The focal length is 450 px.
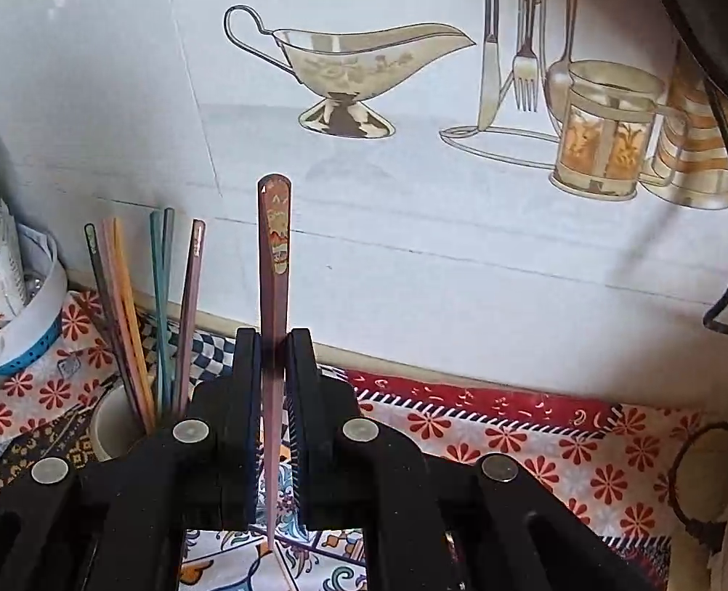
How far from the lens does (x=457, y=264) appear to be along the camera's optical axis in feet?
0.966

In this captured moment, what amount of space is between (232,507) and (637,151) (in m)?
0.242

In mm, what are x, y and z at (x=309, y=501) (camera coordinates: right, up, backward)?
(-8, -36, -72)

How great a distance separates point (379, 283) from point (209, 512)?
266 millimetres

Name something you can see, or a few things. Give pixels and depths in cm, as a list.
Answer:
- brown decorated chopstick [275,247]: 9.9 cm
- white utensil cup [115,429]: 30.6 cm
- patterned cloth [497,422]: 39.2 cm

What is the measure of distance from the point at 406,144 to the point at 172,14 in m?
0.159

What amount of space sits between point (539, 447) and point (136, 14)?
0.465 meters

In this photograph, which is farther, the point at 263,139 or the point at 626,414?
the point at 626,414

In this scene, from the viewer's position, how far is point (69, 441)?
36.6 cm

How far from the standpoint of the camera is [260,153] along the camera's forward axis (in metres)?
0.272

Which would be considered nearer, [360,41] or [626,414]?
[360,41]

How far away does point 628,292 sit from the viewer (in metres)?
0.269

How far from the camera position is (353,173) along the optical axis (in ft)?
0.869

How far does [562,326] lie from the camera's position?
30.7 cm

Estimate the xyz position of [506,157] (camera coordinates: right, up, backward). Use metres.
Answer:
(0.081, 0.072, -0.229)

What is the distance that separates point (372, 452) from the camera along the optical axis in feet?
0.257

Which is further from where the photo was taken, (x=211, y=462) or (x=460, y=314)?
(x=460, y=314)

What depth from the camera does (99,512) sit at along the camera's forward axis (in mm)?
61
